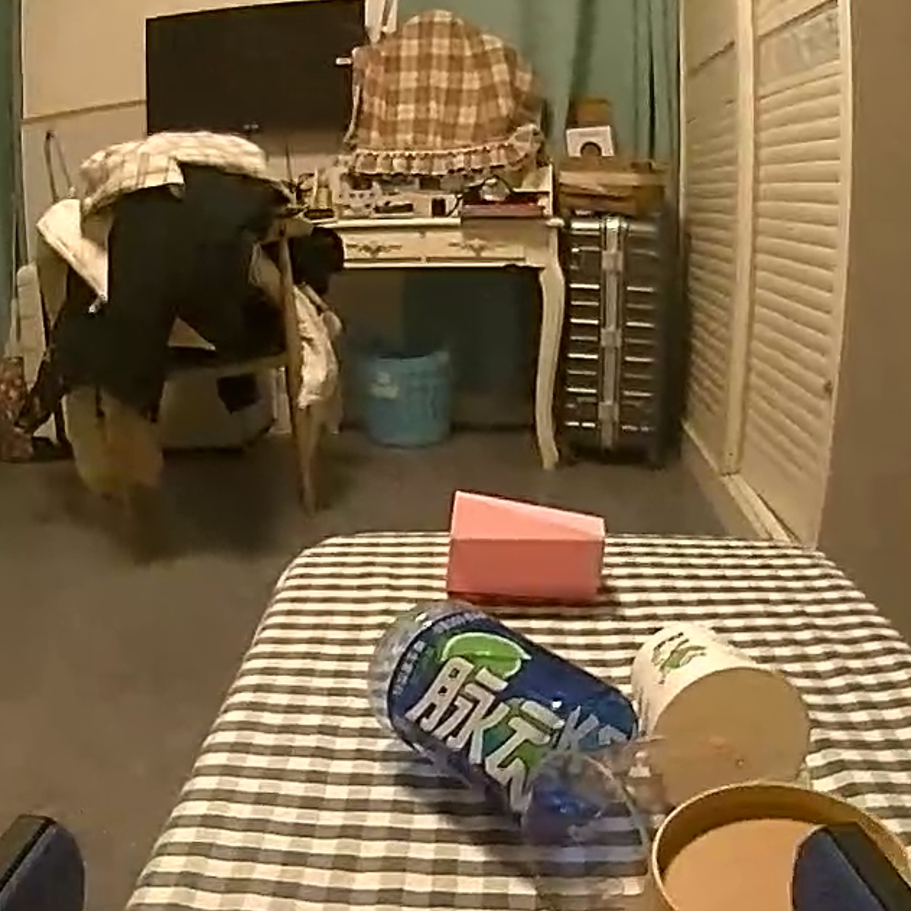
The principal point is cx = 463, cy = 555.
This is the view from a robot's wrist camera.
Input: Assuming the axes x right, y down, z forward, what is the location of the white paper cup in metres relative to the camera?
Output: (0.114, 0.050, 0.338)
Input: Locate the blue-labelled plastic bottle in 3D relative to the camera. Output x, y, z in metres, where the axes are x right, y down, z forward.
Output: (0.027, 0.053, 0.334)
